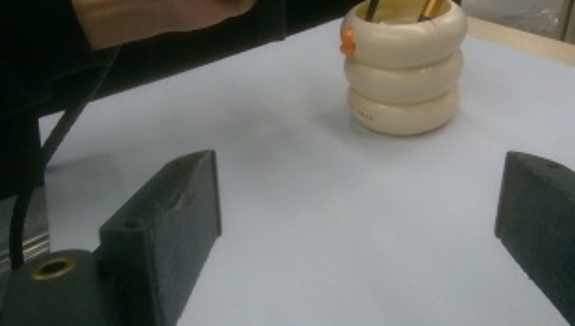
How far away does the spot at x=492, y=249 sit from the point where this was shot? The camera is 242 millimeters from the spot at x=492, y=249.
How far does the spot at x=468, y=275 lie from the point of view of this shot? It's 232 millimeters away.
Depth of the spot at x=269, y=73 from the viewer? Somewhere near 488 millimeters.
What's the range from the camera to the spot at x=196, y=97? It's about 467 millimeters away.
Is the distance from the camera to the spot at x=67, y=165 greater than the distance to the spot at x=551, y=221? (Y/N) Y
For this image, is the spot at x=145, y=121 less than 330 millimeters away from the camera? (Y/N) N
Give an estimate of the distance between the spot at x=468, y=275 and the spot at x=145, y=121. About 350 millimeters.
